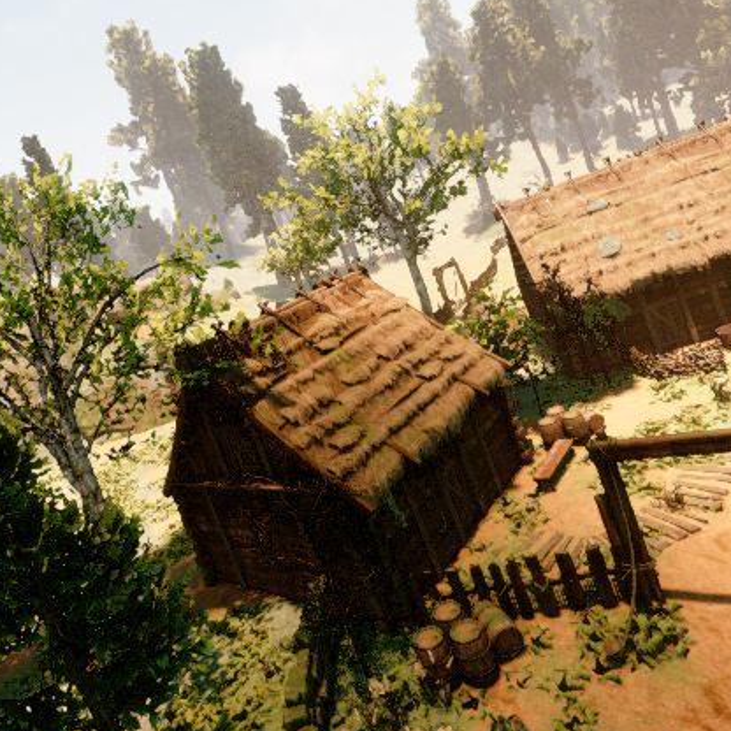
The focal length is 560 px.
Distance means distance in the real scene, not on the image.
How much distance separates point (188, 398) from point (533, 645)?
1016cm

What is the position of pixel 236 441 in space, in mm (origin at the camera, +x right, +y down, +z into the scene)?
(-3826, 2161, 16378)

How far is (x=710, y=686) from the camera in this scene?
11.0 m

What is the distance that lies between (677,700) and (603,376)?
15.5 meters

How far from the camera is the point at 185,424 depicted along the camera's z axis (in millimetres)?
16763

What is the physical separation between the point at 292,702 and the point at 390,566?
3205 millimetres

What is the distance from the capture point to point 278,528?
1605 centimetres

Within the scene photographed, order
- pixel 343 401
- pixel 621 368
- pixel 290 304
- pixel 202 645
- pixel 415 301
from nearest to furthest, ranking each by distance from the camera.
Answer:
pixel 202 645 → pixel 343 401 → pixel 290 304 → pixel 621 368 → pixel 415 301

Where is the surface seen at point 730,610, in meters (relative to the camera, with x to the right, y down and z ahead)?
(6.80, 4.54, 12.31)

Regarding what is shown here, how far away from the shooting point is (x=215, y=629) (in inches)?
667

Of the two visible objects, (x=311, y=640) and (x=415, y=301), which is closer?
(x=311, y=640)

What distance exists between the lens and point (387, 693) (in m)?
12.6

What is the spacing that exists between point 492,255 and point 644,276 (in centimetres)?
3392

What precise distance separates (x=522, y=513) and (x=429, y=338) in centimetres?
593

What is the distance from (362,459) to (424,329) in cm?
650

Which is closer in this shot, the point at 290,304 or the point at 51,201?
the point at 51,201

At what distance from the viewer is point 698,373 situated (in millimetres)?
21651

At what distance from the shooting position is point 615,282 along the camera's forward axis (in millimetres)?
24149

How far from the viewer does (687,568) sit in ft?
44.6

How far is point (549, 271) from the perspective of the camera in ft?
75.7

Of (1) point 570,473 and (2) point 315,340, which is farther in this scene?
(1) point 570,473

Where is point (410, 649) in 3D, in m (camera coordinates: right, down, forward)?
(0.88, 6.27, 13.72)

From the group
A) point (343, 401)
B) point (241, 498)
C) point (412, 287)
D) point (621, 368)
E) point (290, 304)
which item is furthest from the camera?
point (412, 287)
